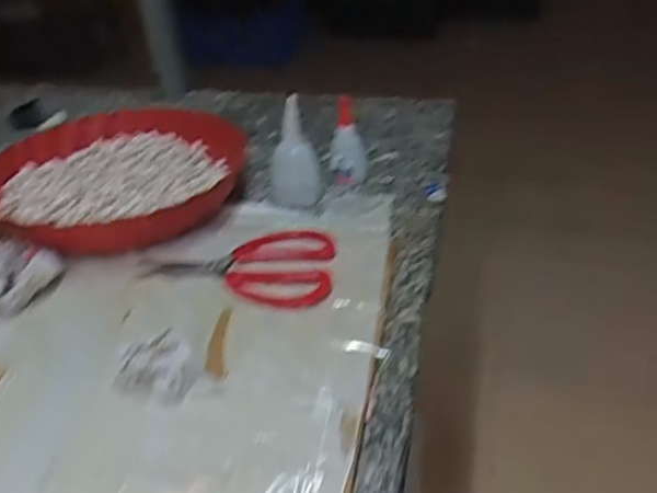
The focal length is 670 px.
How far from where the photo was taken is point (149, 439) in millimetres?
426

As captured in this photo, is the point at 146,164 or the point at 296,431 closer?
the point at 296,431

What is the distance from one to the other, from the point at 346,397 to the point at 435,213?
25.5 cm

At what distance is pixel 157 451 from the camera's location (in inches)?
16.55

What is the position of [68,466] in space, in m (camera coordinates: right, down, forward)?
(-0.160, 0.135, 0.416)

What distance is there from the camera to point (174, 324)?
20.27 inches

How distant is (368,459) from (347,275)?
176 millimetres

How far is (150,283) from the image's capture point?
0.56 m

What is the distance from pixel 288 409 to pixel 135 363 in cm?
11.0

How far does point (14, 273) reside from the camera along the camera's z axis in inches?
22.22

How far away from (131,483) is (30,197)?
0.36 m

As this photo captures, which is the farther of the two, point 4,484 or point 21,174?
point 21,174

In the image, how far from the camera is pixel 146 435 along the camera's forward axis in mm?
428

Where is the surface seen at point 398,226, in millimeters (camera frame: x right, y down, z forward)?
(65, -19, 623)

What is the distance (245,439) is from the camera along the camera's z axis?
1.399 feet

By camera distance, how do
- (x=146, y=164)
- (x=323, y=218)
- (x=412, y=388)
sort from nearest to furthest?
(x=412, y=388) < (x=323, y=218) < (x=146, y=164)

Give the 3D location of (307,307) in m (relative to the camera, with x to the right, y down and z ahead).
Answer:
(-0.017, 0.048, 0.529)

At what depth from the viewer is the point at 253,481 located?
400mm

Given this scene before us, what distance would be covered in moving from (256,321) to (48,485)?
17.9 centimetres

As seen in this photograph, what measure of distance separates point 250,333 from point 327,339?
59mm

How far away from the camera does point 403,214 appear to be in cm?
64.1

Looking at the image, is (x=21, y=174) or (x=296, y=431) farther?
(x=21, y=174)

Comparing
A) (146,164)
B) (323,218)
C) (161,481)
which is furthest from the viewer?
(146,164)
